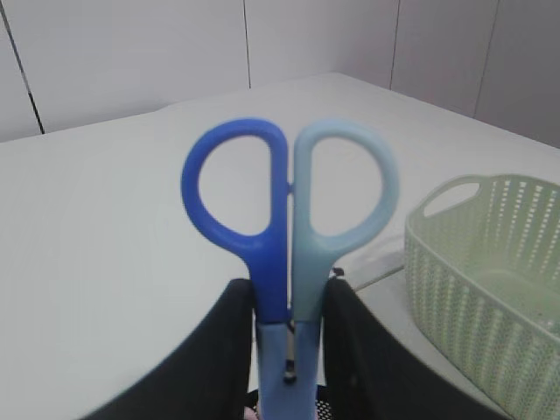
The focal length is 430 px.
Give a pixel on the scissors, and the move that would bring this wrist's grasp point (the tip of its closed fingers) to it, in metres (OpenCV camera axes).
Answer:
(262, 253), offset (-0.007, -0.017, -0.012)

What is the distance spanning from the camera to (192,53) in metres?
0.82

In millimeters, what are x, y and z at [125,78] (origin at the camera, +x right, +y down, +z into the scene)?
(-279, -212, 779)

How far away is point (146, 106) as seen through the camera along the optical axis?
2.687ft

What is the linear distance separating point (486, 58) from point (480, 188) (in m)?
1.04

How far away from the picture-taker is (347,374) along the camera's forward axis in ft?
0.28

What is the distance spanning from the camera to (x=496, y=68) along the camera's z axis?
1210 mm

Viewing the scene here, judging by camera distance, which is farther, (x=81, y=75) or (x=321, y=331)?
(x=81, y=75)

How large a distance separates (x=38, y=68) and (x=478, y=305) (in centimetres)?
73.0

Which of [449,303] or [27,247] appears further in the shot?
[27,247]

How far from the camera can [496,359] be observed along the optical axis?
0.865ft

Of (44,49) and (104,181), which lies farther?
(44,49)

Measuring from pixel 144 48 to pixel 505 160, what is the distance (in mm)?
616

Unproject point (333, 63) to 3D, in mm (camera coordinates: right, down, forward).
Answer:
(122, -304, 989)

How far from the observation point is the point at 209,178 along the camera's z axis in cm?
56.7

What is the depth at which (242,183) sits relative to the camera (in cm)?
55.1

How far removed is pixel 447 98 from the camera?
123.9cm

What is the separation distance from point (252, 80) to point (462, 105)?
71.2cm
